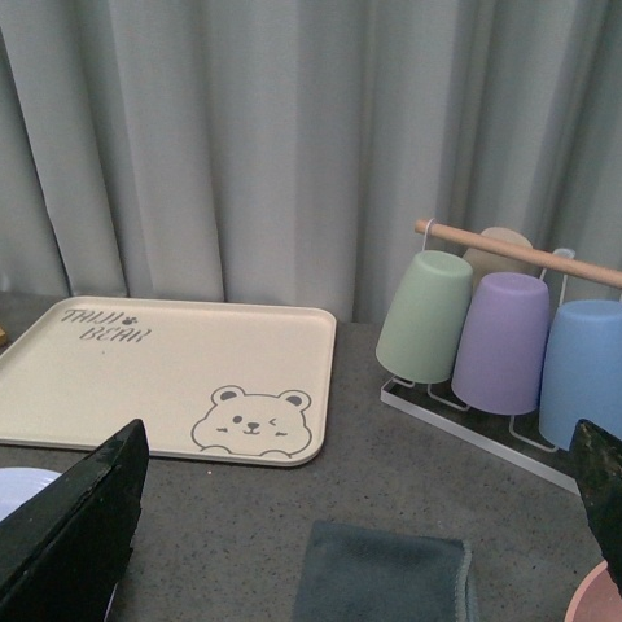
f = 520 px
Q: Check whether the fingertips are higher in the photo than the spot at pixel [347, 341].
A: no
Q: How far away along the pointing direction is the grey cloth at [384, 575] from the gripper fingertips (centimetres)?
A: 14.5
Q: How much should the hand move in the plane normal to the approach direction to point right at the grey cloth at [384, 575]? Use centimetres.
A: 4.6 right and 26.7 down
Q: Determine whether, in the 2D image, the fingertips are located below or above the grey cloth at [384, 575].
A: above
